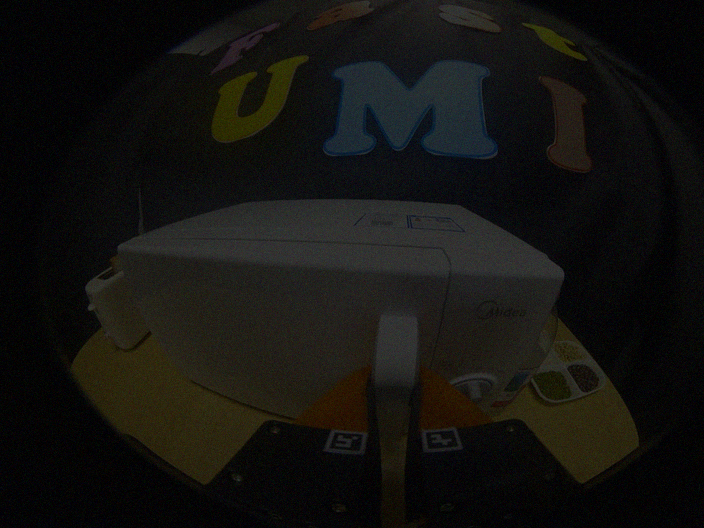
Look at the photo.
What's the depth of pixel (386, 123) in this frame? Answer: 41.7 centimetres.
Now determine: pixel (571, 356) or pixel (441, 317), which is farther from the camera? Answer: Pixel (571, 356).
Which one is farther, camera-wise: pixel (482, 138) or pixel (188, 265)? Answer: Pixel (482, 138).
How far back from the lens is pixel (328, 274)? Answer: 11.4 centimetres.
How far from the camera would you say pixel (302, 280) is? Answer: 11.9 centimetres.
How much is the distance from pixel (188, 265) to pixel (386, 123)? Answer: 47.0 centimetres.
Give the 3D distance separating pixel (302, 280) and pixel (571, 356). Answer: 42.5 centimetres.
